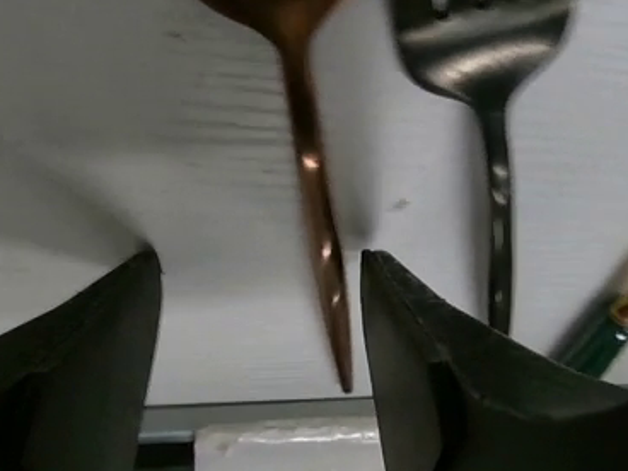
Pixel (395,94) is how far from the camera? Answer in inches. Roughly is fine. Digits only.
4
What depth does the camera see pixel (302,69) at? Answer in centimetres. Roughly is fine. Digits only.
10
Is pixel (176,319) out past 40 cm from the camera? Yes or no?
No
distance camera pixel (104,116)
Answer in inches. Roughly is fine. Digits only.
4
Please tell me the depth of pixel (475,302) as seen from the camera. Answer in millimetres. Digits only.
184
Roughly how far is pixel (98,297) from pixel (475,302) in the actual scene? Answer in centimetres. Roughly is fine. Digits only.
11
